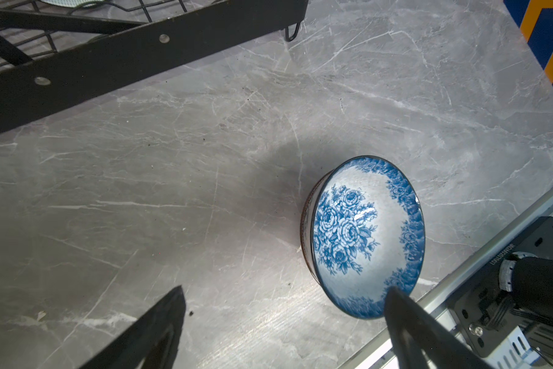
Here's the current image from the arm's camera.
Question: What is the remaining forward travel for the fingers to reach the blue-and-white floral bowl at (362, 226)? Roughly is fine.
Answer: 0.11 metres

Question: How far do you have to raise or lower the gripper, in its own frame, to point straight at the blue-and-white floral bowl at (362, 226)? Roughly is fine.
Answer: 0.05 metres down

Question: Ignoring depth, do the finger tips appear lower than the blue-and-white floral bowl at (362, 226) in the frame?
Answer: yes

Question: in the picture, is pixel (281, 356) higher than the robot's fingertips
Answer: no

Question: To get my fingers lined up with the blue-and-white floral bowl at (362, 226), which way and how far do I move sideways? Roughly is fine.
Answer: 0.08 metres to the right

